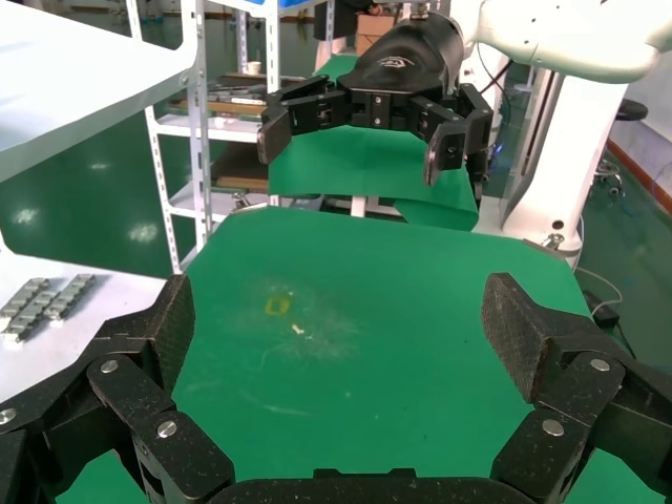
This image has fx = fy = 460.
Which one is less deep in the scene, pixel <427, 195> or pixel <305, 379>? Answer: pixel <305, 379>
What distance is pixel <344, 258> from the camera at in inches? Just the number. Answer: 28.6
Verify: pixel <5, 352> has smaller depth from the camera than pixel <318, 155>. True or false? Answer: true
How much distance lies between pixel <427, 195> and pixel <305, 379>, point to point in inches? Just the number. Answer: 36.1
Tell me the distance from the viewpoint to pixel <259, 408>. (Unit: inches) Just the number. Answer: 18.9
